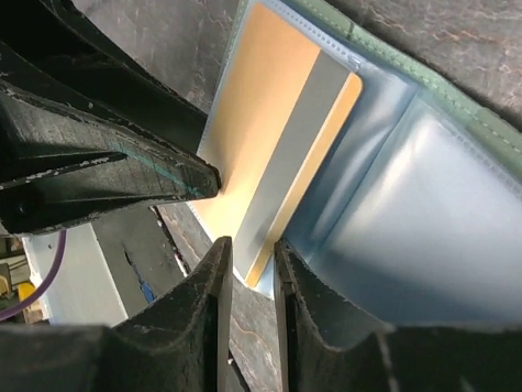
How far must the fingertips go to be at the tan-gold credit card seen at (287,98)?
5 cm
